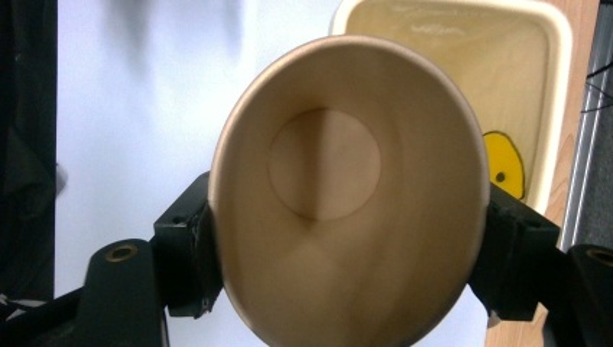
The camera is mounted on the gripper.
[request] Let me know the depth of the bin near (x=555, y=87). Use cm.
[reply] 20.5
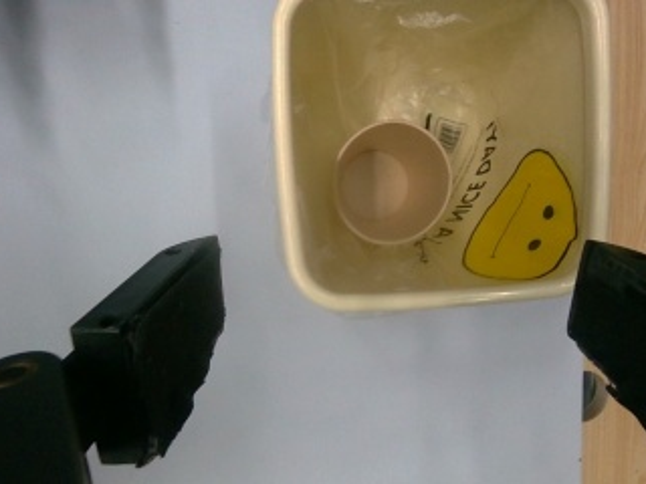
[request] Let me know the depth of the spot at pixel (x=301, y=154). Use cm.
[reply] 21.3
